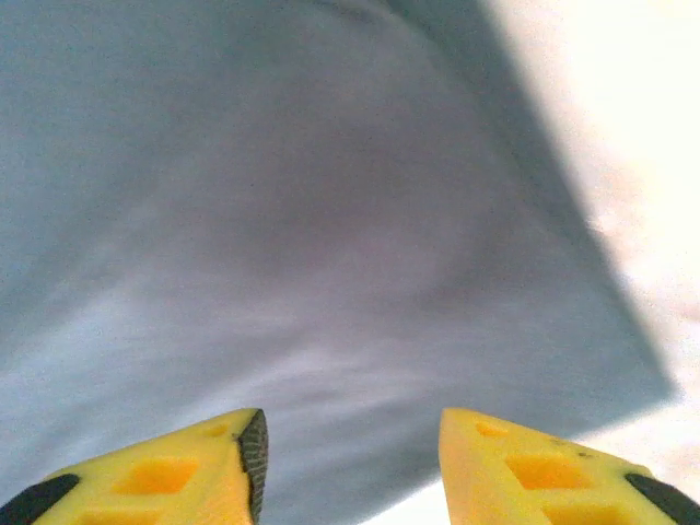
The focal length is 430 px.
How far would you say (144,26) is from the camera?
10.1 centimetres

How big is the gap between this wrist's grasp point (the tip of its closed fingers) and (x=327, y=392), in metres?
0.05

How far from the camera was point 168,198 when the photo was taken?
0.385 ft

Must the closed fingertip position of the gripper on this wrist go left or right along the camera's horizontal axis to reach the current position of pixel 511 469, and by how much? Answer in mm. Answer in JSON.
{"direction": "right", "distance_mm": 25}

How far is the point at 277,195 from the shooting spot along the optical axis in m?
0.12

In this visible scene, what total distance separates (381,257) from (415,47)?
0.05 m

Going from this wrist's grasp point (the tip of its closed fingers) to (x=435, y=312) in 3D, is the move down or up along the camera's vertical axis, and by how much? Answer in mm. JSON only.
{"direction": "up", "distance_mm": 22}

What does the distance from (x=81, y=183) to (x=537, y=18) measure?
122mm

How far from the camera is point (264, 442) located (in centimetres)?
9.2

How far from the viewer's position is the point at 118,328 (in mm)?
135

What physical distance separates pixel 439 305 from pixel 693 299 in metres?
0.07

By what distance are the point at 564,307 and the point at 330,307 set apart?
0.07 m

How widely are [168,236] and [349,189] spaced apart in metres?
0.05

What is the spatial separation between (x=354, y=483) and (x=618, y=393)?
0.09 metres

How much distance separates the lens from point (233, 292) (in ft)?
0.42

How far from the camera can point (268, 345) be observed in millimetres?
133

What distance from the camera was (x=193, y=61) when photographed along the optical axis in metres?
0.10

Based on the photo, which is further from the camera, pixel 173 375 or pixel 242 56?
pixel 173 375

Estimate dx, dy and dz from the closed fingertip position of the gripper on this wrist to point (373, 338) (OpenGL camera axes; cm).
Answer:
(0.6, 1.4, -3.6)

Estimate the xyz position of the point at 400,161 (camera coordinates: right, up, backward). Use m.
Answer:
(0.013, 0.027, -0.109)

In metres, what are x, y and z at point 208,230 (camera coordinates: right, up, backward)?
(-0.040, 0.010, -0.120)

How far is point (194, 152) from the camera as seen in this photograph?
0.367 feet

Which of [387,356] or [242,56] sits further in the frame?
[387,356]

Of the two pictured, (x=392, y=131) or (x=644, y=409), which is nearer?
(x=392, y=131)

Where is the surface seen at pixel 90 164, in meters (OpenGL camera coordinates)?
(-0.070, 0.028, -0.115)
